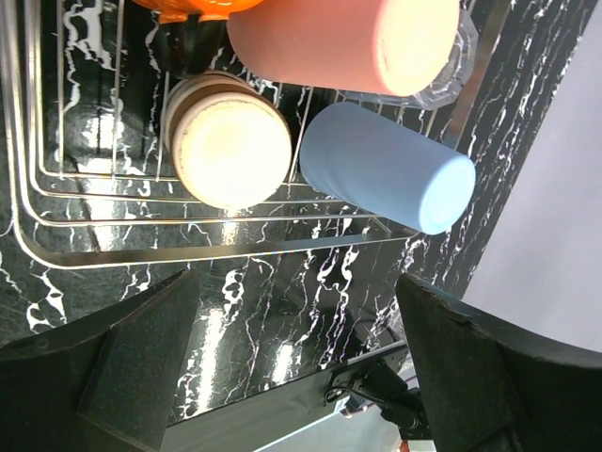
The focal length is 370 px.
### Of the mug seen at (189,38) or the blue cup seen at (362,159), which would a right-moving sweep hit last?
The blue cup.

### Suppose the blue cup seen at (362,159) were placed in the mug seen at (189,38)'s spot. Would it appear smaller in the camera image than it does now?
No.

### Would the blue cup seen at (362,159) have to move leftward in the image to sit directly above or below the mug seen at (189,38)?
Yes.

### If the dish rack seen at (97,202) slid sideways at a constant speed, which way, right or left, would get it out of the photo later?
Right.

